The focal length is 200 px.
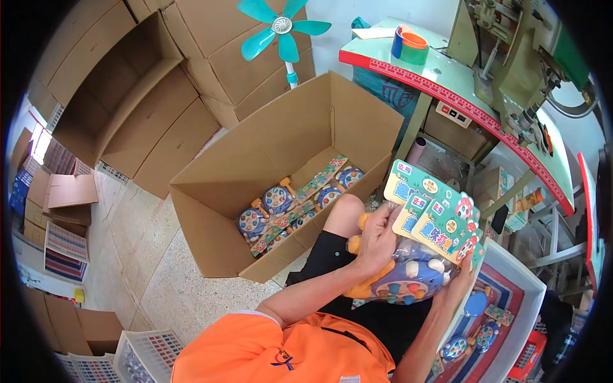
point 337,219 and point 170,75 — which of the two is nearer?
point 337,219

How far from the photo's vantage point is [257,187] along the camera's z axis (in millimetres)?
1002

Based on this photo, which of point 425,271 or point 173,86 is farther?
point 173,86

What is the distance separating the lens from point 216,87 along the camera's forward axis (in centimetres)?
82.4

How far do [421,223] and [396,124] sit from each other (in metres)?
0.446

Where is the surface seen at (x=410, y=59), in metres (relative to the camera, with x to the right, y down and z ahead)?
(0.278, -0.375, 0.405)

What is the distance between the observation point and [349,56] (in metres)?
0.453

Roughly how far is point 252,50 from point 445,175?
4.047ft

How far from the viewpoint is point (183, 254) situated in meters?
1.036

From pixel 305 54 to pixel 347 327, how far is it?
1.593 m

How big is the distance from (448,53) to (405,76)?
0.285 m

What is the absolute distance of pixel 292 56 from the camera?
727mm

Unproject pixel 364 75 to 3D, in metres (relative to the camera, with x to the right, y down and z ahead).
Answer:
(0.242, -0.534, 0.752)

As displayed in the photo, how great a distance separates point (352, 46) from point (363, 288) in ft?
2.099

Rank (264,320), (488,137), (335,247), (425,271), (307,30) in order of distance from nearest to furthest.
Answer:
1. (264,320)
2. (425,271)
3. (335,247)
4. (307,30)
5. (488,137)

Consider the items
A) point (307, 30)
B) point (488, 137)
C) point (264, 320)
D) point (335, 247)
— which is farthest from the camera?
point (488, 137)

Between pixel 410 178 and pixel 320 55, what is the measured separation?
1296mm

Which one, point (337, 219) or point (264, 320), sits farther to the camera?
point (337, 219)

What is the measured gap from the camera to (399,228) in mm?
269

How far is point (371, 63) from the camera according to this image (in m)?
0.434

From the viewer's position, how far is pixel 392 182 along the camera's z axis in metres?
0.281

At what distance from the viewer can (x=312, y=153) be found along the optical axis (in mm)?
1108

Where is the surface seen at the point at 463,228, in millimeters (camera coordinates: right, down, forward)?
(273, 63, 272)
